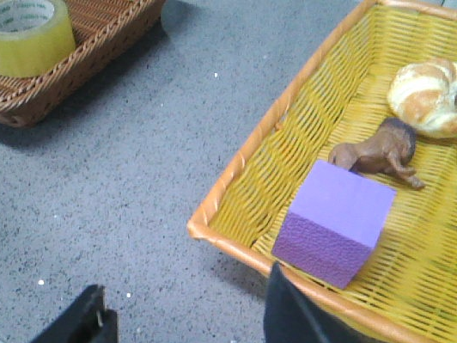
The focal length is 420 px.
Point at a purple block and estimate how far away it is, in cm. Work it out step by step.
Location: (328, 236)
Edges: (310, 274), (356, 175)
Apparent span = √((356 − 310)² + (274 − 175)²) = 109 px
Real span ≈ 8.1 cm
Depth = focal length × real span ÷ apparent span = 420 × 8.1 ÷ 109 = 31.2 cm
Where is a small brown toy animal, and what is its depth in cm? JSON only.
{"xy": [385, 154], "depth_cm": 38.0}
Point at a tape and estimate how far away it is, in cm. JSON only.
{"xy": [22, 36], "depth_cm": 46.4}
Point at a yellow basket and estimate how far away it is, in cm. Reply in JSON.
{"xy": [400, 300], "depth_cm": 31.8}
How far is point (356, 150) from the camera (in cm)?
38.5
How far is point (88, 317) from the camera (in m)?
0.093
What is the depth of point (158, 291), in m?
0.339
